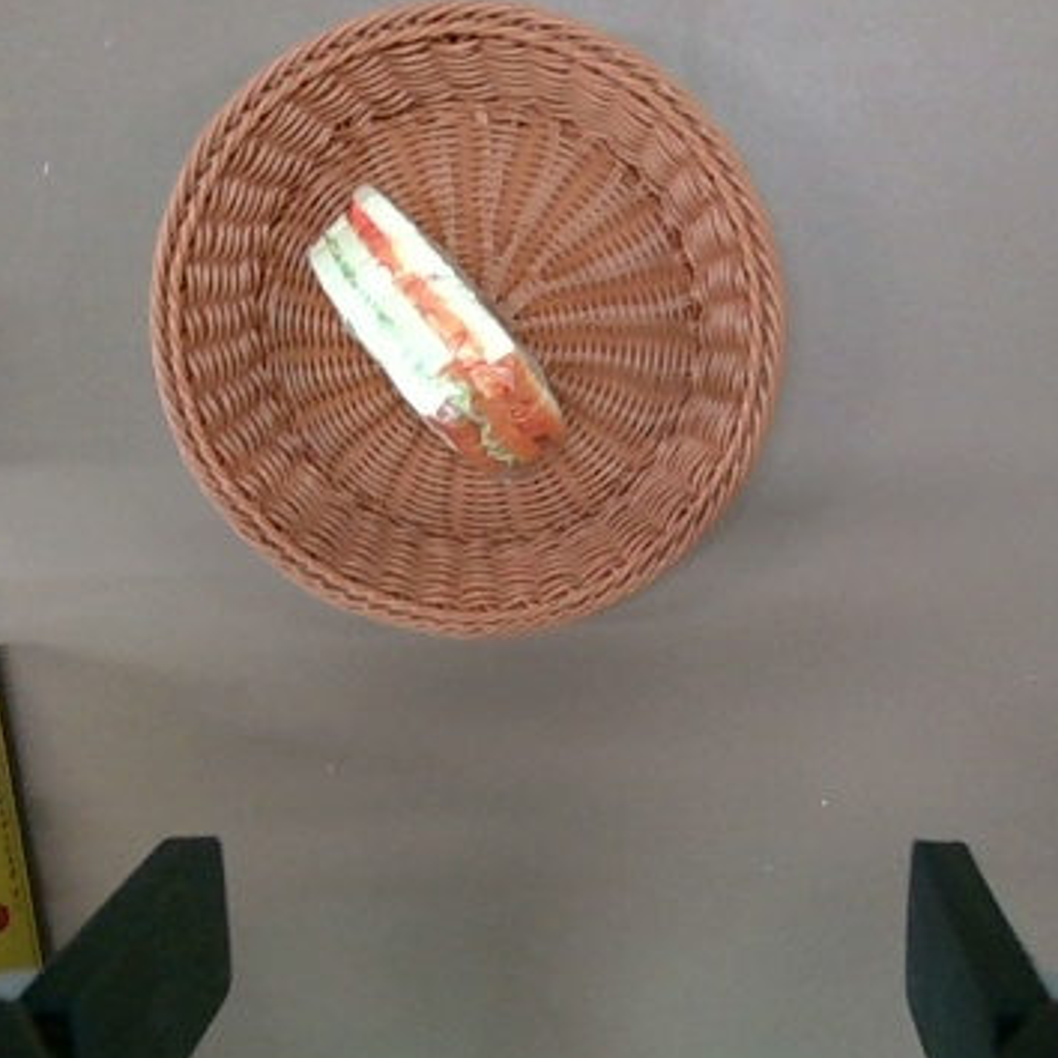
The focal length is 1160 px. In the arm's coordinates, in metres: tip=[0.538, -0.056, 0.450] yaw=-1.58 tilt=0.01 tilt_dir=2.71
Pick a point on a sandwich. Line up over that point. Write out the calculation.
Sandwich: pixel (437, 324)
Spot straight below the gripper: (637, 442)
Offset right in the picture ≈ -0.081 m
Offset up in the picture ≈ 0.064 m
Picture right, in the arm's axes = (cos(yaw), sin(yaw)) = (cos(-1.58), sin(-1.58)) = (-0.009, -1.000)
Picture up, in the arm's axes = (-sin(yaw), cos(yaw)) = (1.000, -0.009)
Move = offset right · picture right + offset up · picture up = -0.081 · (-0.009, -1.000) + 0.064 · (1.000, -0.009) = (0.065, 0.080) m
Target = tip + move = (0.538, -0.056) + (0.065, 0.080) = (0.603, 0.024) m
Length of the move = √(0.065² + 0.080²) = 0.103 m
Lined up before moving (within 0.02 m)? 0.103 ≥ 0.02, so no
